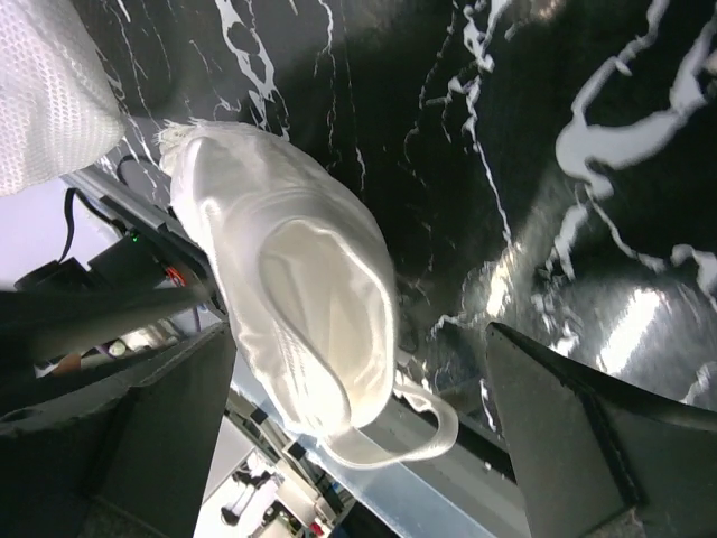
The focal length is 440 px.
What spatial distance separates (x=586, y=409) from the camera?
3.22 inches

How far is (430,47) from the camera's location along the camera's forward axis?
0.11m

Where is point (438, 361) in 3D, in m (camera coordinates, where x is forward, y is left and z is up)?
(0.223, -0.038, -0.044)

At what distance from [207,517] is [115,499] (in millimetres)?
3412

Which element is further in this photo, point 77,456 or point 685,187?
point 685,187

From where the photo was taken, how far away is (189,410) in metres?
0.11

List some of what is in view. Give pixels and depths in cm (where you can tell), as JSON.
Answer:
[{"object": "white mesh laundry bag", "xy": [44, 100]}, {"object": "bra cup", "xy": [315, 291], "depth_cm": 15.3}]

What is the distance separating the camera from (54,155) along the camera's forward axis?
25.3 centimetres

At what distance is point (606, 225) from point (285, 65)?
0.12 m

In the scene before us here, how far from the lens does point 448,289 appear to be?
17.6 centimetres

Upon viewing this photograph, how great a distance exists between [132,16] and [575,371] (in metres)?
0.23

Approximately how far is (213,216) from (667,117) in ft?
0.42

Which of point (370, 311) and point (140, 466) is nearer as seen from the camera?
point (140, 466)

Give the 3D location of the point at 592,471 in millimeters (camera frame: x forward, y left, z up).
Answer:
(80, -42, -37)

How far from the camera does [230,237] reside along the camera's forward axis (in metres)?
0.15

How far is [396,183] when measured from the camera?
0.16 m

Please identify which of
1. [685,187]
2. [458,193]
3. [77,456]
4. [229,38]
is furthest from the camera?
[229,38]

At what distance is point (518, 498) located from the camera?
26.6 cm
